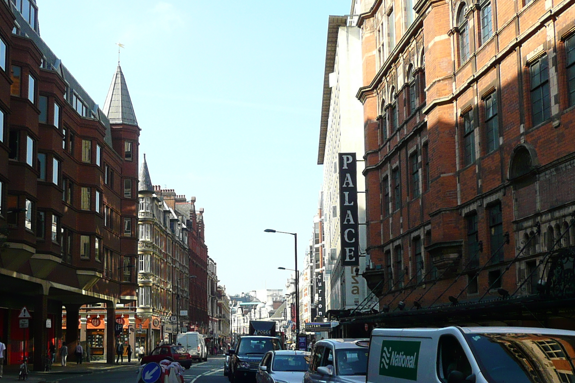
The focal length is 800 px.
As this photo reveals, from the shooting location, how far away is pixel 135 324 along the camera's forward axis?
249 ft

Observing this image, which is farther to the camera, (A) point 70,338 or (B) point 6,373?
(A) point 70,338

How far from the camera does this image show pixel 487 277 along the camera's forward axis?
28286 mm

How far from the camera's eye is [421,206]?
35.1m

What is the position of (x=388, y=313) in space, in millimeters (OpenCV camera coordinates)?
(3643, 4439, 29271)

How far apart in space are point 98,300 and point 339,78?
25659 millimetres

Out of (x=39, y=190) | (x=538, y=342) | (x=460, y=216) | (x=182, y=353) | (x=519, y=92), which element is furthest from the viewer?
(x=182, y=353)

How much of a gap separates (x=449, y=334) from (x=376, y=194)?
34434 millimetres

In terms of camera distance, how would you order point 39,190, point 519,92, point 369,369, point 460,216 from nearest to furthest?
point 369,369 < point 519,92 < point 460,216 < point 39,190

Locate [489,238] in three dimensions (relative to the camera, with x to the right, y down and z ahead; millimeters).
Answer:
(6904, 1652, 28216)

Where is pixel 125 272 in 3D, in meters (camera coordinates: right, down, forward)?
(-13.42, 6.75, 65.84)

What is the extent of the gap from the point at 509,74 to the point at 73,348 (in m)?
40.6

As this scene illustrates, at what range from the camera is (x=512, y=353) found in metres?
9.11

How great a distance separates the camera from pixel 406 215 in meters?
37.6

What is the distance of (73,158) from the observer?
50.3m

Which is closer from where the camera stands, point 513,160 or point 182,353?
point 513,160

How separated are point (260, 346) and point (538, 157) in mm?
13459

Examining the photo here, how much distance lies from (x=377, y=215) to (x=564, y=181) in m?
21.9

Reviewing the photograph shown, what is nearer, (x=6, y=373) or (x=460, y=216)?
(x=460, y=216)

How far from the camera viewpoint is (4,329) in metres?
47.2

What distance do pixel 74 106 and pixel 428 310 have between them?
35416 millimetres

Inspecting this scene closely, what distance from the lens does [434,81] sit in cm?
3210

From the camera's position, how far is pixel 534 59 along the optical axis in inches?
975
